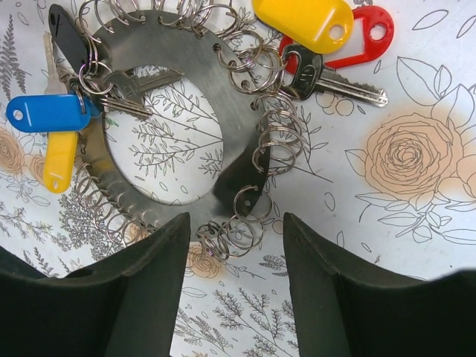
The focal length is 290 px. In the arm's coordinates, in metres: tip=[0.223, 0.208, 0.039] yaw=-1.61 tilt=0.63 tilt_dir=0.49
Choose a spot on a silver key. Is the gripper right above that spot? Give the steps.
Silver key: pixel (132, 88)
Where the gripper would land: (251, 201)
Error right in the image: about -0.073 m
Error up in the image: about 0.062 m
Image right, in the arm's axes = (cos(yaw), sin(yaw)) = (cos(-1.61), sin(-1.61)) = (-0.039, -0.999)
Image up, in the arm's axes = (-sin(yaw), cos(yaw)) = (0.999, -0.039)
Move = error right * image right + error up * image up = -0.073 * (-0.039, -0.999) + 0.062 * (0.999, -0.039) = (0.065, 0.071) m
New position = tip + move = (0.223, 0.208) + (0.065, 0.071) = (0.288, 0.279) m
Length of the move = sqrt(0.065^2 + 0.071^2) = 0.096 m
Lined up (within 0.02 m)? 0.096 >= 0.02, so no
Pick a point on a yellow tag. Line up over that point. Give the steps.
Yellow tag: pixel (62, 141)
Where the gripper would land: (251, 201)
Error right in the image: about -0.121 m
Error up in the image: about 0.030 m
Image right, in the arm's axes = (cos(yaw), sin(yaw)) = (cos(-1.61), sin(-1.61)) = (-0.039, -0.999)
Image up, in the arm's axes = (-sin(yaw), cos(yaw)) = (0.999, -0.039)
Move = error right * image right + error up * image up = -0.121 * (-0.039, -0.999) + 0.030 * (0.999, -0.039) = (0.035, 0.120) m
New position = tip + move = (0.223, 0.208) + (0.035, 0.120) = (0.258, 0.328) m
Length of the move = sqrt(0.035^2 + 0.120^2) = 0.125 m
Lined up already (within 0.02 m)? 0.125 >= 0.02, so no
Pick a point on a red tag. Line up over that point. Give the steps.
Red tag: pixel (372, 15)
Where the gripper would land: (251, 201)
Error right in the image: about 0.053 m
Error up in the image: about 0.093 m
Image right, in the arm's axes = (cos(yaw), sin(yaw)) = (cos(-1.61), sin(-1.61)) = (-0.039, -0.999)
Image up, in the arm's axes = (-sin(yaw), cos(yaw)) = (0.999, -0.039)
Move = error right * image right + error up * image up = 0.053 * (-0.039, -0.999) + 0.093 * (0.999, -0.039) = (0.091, -0.057) m
New position = tip + move = (0.223, 0.208) + (0.091, -0.057) = (0.314, 0.151) m
Length of the move = sqrt(0.091^2 + (-0.057)^2) = 0.107 m
Lined up already (within 0.02 m)? 0.107 >= 0.02, so no
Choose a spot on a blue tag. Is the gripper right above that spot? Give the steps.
Blue tag: pixel (56, 111)
Where the gripper would land: (251, 201)
Error right in the image: about -0.117 m
Error up in the image: about 0.049 m
Image right, in the arm's axes = (cos(yaw), sin(yaw)) = (cos(-1.61), sin(-1.61)) = (-0.039, -0.999)
Image up, in the arm's axes = (-sin(yaw), cos(yaw)) = (0.999, -0.039)
Move = error right * image right + error up * image up = -0.117 * (-0.039, -0.999) + 0.049 * (0.999, -0.039) = (0.054, 0.115) m
New position = tip + move = (0.223, 0.208) + (0.054, 0.115) = (0.277, 0.323) m
Length of the move = sqrt(0.054^2 + 0.115^2) = 0.127 m
Lined up (within 0.02 m)? 0.127 >= 0.02, so no
